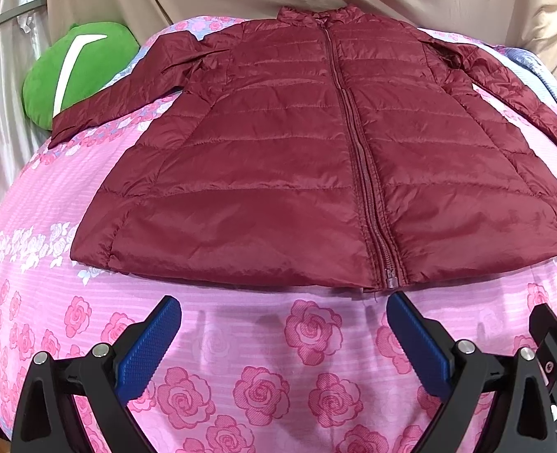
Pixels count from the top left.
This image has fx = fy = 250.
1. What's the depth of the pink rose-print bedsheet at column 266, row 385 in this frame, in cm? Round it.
About 12 cm.
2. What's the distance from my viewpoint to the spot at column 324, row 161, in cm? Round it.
About 18 cm.
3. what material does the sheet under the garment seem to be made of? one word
Fabric
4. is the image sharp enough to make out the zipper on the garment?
Yes, the zipper is clearly visible and in focus.
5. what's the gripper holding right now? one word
Nothing
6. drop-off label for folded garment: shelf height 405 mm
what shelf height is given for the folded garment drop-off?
The shelf height is 405 mm.
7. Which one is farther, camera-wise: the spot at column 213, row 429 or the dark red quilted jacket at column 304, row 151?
The dark red quilted jacket at column 304, row 151.
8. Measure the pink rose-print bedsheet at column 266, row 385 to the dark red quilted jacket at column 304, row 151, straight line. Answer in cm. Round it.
About 16 cm.
